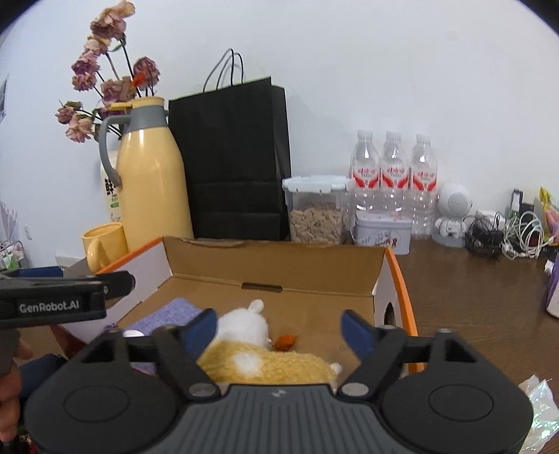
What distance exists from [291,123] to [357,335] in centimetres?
52.4

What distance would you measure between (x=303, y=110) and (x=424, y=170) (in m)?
0.286

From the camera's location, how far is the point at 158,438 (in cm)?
3.7

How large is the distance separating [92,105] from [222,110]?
60.3 cm

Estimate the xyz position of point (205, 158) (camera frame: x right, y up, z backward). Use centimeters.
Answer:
(-15.3, 19.2, -49.3)

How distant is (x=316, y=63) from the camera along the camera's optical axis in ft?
1.485

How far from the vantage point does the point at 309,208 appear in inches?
17.85

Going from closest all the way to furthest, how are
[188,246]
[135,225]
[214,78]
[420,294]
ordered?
[420,294]
[188,246]
[135,225]
[214,78]

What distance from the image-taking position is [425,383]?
0.174ft

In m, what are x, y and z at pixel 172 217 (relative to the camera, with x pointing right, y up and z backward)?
(-0.192, 0.062, -0.434)

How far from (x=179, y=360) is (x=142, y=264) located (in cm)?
30.6

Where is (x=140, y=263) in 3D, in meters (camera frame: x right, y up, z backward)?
(-0.194, -0.015, -0.325)

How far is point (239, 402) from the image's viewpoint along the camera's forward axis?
0.051 metres

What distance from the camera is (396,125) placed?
46.7cm

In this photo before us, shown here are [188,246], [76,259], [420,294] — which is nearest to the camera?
[420,294]

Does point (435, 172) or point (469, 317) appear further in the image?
point (435, 172)

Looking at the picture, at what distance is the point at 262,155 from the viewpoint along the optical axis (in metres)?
0.453

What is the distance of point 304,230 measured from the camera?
0.472 meters

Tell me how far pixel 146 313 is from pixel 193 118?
1.302ft

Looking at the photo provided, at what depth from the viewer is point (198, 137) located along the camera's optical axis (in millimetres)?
482

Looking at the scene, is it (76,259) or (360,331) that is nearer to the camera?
(360,331)

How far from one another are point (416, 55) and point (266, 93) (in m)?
0.356

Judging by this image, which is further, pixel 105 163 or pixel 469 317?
pixel 105 163
